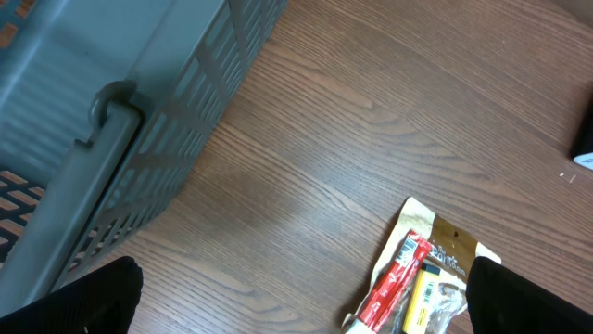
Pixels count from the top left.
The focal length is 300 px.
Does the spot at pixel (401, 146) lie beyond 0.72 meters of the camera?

nope

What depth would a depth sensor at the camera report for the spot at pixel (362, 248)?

0.388 meters

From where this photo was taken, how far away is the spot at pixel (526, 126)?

0.407 meters

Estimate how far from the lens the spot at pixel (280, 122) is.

0.384 meters

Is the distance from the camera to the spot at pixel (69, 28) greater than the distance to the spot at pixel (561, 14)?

nope

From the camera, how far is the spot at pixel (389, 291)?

0.360 meters

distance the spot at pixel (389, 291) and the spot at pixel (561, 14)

0.446 meters

